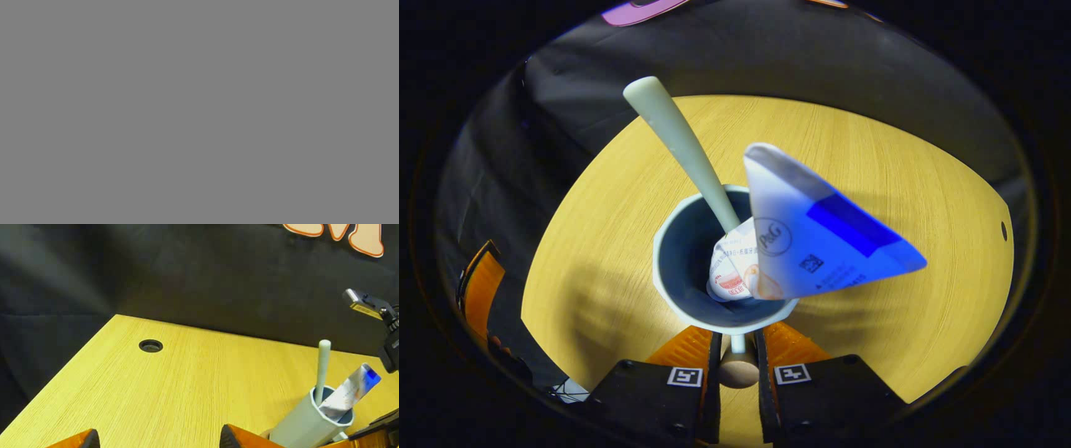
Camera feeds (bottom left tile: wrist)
Are the camera and the booth wall @ (59, 249) separated by more than 26 cm?
Answer:
yep
Not the pixel distance, the real one: how far is the booth wall @ (59, 249) from the spot at pixel (101, 240)? Reply in plain English.
Answer:
I get 11.4 cm.
What is the distance between the spot at pixel (121, 433) and the spot at pixel (23, 446), measured point to point? Reply in plain English.
Answer:
Approximately 14.1 cm.
Give me the range from the camera to the spot at pixel (23, 446). Reply in plain English.
Answer:
20.2 cm from the camera.
Quick one: depth of the spot at pixel (209, 434)? Reply in plain English.
Answer:
Maybe 31.0 cm.
